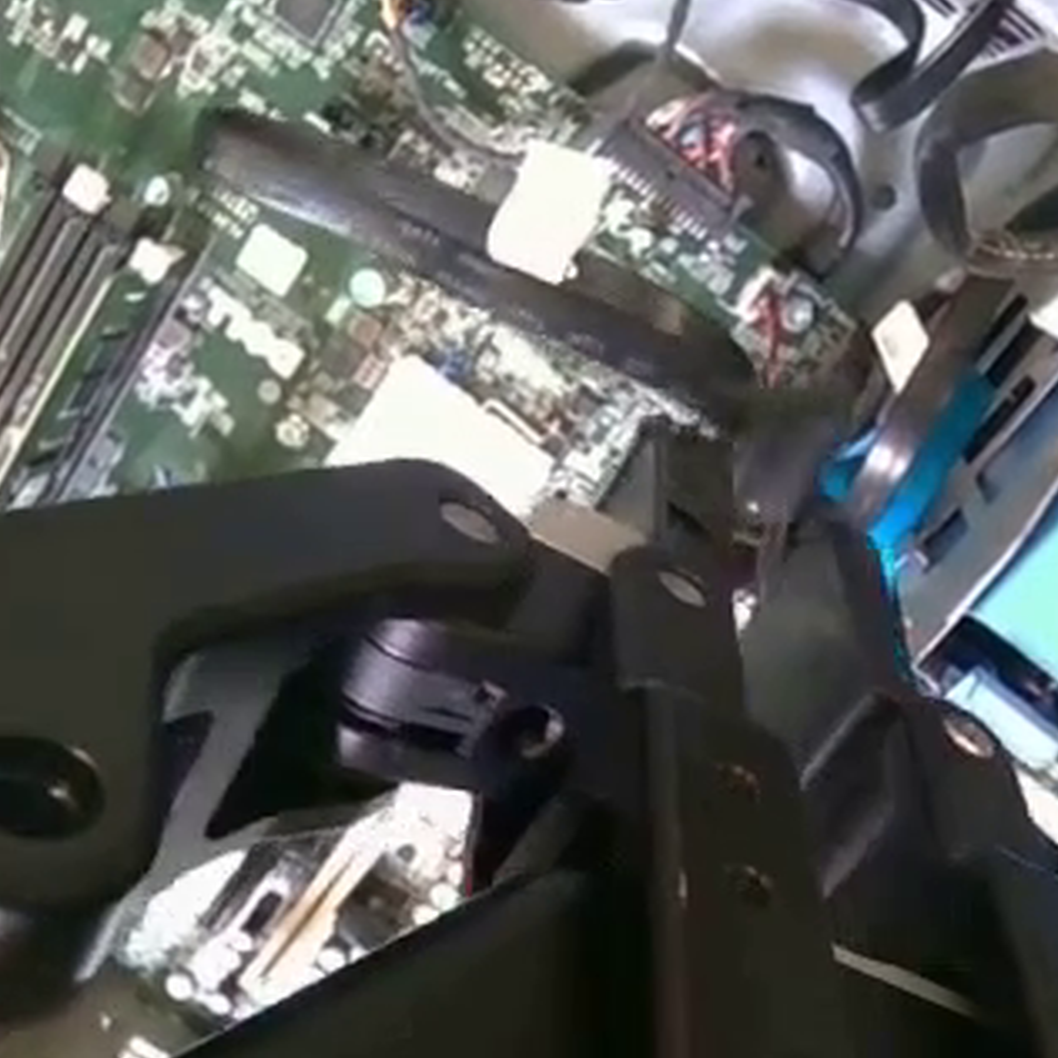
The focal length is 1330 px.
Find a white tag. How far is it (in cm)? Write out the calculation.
Position in the image: (547, 219)
Edges: (511, 194), (594, 229)
Size in pixels = sqrt((594 - 511)^2 + (229 - 194)^2) = 90 px
Actual size ≈ 1.3 cm
Depth = focal length * actual size / size in pixels = 1330 * 1.3 / 90 = 19.2 cm
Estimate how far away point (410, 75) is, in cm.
29.4
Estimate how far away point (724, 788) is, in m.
0.090
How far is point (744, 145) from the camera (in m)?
0.298
